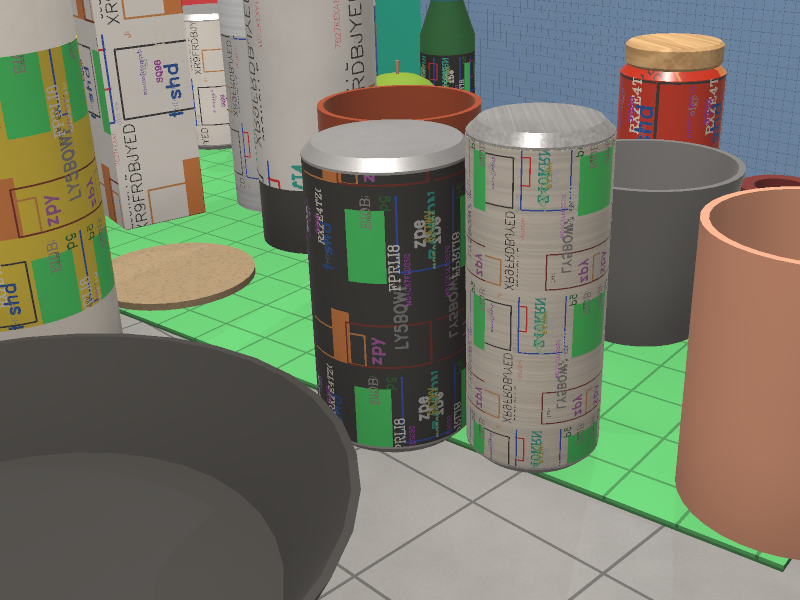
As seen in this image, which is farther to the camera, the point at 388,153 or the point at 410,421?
the point at 410,421

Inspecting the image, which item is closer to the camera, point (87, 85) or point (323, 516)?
point (323, 516)

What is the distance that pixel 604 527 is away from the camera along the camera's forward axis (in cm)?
36.1

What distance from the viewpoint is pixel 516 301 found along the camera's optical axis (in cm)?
35.7

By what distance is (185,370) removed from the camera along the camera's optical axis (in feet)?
1.327

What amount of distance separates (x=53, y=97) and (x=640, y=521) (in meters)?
0.288

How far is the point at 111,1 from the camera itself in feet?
1.997

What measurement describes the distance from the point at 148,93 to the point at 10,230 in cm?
24.4

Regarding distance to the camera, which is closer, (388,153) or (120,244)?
(388,153)

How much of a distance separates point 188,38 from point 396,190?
505 millimetres

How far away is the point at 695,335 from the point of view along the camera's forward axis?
345 millimetres

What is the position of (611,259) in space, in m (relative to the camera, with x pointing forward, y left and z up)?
(0.465, -0.098, 0.019)

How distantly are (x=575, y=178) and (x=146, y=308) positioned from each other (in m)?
0.285

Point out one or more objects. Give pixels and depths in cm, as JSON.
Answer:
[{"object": "coaster", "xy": [180, 275], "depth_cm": 57.6}]

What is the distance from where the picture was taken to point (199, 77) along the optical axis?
813 mm

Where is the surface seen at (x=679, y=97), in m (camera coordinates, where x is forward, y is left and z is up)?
(0.648, -0.180, 0.131)

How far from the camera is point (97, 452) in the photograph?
409 mm

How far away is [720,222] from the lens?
35.8 centimetres
